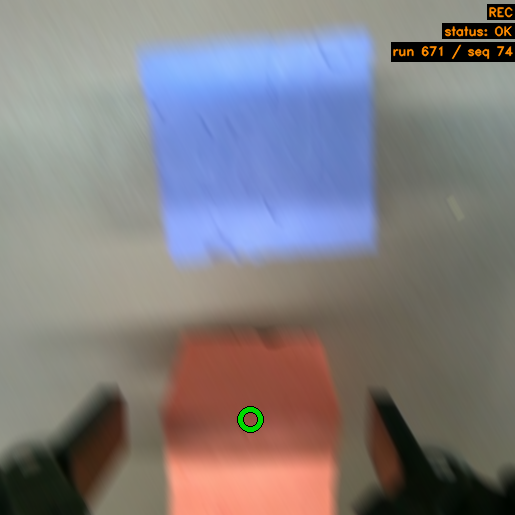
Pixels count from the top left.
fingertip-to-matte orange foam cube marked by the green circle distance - 25 millimeters.
